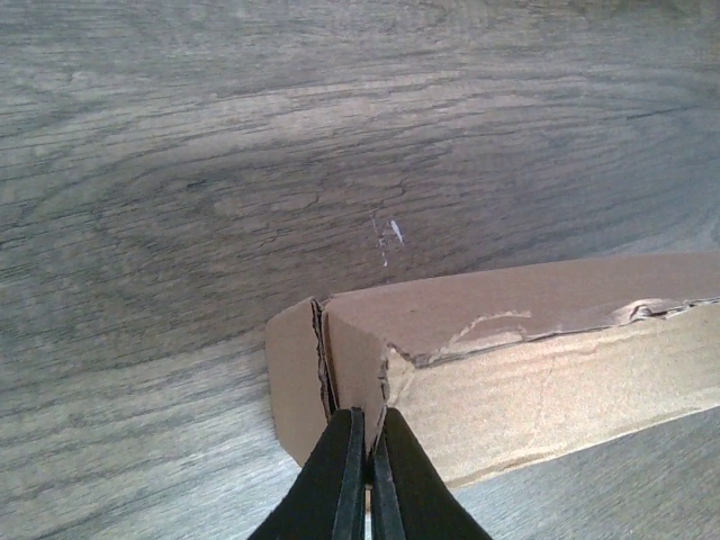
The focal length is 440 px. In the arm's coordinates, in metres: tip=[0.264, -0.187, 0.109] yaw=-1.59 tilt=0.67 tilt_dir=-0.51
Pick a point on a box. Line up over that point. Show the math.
Box: pixel (568, 343)
Spot straight below the gripper: (332, 414)
Error right in the picture ≈ 0.063 m
Error up in the picture ≈ 0.018 m
Picture right, in the arm's axes = (cos(yaw), sin(yaw)) = (cos(-1.59), sin(-1.59)) = (-0.019, -1.000)
Picture up, in the arm's axes = (-sin(yaw), cos(yaw)) = (1.000, -0.019)
Move = error right × picture right + error up × picture up = 0.063 × (-0.019, -1.000) + 0.018 × (1.000, -0.019) = (0.017, -0.063) m
Goal = tip + move = (0.264, -0.187) + (0.017, -0.063) = (0.281, -0.250) m
Length of the move = √(0.017² + (-0.063)²) = 0.065 m
Lined up to begin with (within 0.02 m)? 0.065 ≥ 0.02, so no
